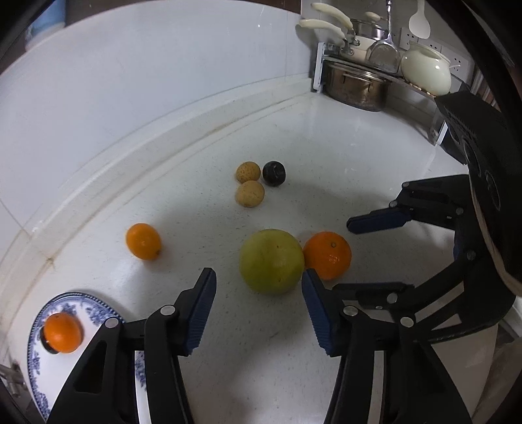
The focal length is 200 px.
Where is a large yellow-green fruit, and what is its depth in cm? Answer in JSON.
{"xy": [270, 256], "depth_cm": 12.7}
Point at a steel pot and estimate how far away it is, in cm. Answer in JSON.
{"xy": [359, 89], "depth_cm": 38.7}
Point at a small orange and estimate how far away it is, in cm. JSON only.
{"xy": [327, 252], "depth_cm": 13.9}
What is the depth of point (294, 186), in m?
0.228
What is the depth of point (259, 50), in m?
0.285
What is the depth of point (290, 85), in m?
0.406
